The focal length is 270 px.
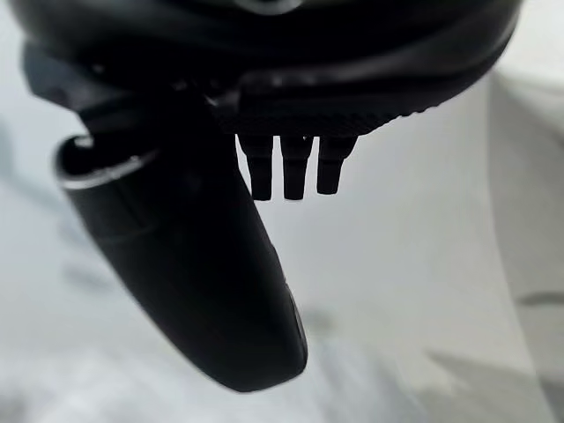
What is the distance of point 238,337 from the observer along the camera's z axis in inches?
3.29

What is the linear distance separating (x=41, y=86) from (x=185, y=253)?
0.054m

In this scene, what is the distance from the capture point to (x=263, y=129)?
84 mm

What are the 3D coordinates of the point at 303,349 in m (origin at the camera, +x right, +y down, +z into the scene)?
(0.009, 0.051, 0.105)

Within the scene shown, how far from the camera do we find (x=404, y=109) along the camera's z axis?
77 mm

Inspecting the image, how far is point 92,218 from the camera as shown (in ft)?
0.203

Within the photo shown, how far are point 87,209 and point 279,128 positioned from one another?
56 millimetres

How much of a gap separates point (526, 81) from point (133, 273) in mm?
353

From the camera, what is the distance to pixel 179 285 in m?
0.071

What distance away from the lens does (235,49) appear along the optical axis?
57 millimetres

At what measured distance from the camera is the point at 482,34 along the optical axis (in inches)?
3.05

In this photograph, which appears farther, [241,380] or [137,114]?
[241,380]

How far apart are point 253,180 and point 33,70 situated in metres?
0.099

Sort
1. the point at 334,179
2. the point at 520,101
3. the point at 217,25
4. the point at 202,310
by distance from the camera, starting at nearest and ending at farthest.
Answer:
the point at 217,25
the point at 202,310
the point at 334,179
the point at 520,101

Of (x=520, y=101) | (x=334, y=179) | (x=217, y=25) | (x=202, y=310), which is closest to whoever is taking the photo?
(x=217, y=25)

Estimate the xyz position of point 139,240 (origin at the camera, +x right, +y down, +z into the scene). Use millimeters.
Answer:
(-34, 5, 65)

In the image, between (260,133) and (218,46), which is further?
(260,133)

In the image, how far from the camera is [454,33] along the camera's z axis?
6.4cm

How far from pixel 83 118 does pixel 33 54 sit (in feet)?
0.068

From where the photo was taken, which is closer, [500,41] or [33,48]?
[33,48]

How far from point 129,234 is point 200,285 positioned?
22 millimetres

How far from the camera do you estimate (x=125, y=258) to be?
68 mm

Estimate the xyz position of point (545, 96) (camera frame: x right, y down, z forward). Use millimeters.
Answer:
(247, -116, 244)
